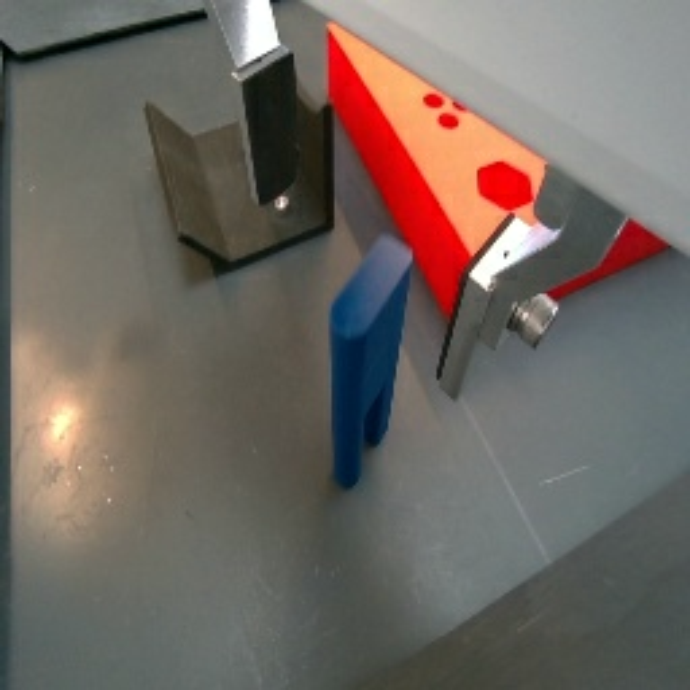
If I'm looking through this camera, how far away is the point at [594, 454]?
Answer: 22.9cm
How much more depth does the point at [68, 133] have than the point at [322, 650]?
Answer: 17.4cm
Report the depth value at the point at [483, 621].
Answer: 18.2cm
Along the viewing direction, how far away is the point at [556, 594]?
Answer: 18.1cm
